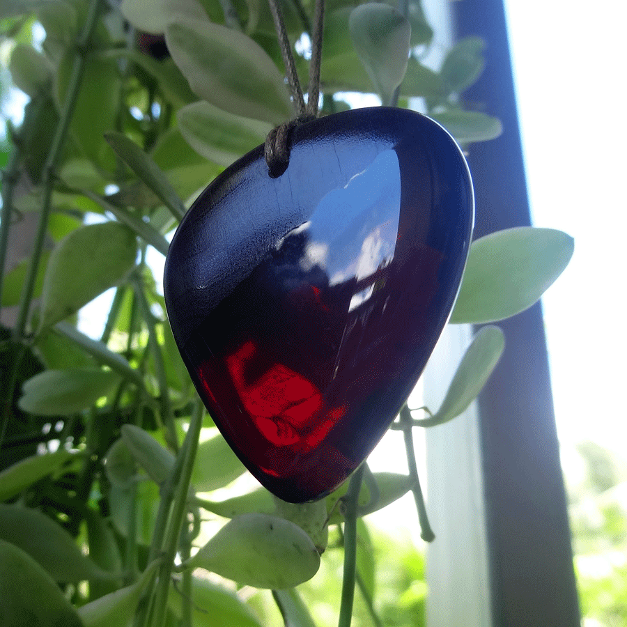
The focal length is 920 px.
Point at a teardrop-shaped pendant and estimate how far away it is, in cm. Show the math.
Location: (320, 291)
Edge pixels: (248, 467), (396, 110)
Size in pixels = √((396 − 248)² + (467 − 110)²) = 386 px
True size ≈ 4.8 cm
Depth = focal length × true size / size in pixels = 920 × 4.8 / 386 = 11.4 cm
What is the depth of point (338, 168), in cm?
11.4
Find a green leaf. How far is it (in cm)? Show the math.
Location: (260, 552)
Edge pixels: (200, 550), (318, 556)
Size in pixels = √((318 − 200)² + (556 − 550)²) = 118 px
True size ≈ 1.7 cm
Depth = focal length × true size / size in pixels = 920 × 1.7 / 118 = 13.3 cm
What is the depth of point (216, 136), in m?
0.15
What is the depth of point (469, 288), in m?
0.14
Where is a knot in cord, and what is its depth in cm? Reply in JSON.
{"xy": [281, 145], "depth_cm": 11.8}
